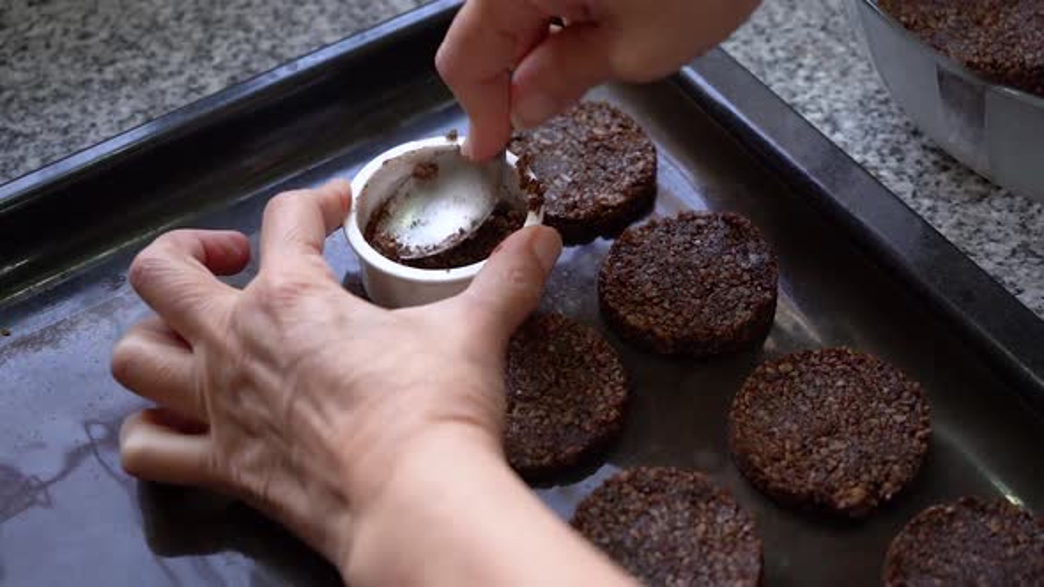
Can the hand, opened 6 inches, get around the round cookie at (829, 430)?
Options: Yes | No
Yes
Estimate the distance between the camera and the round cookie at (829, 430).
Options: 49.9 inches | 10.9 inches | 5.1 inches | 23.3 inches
23.3 inches
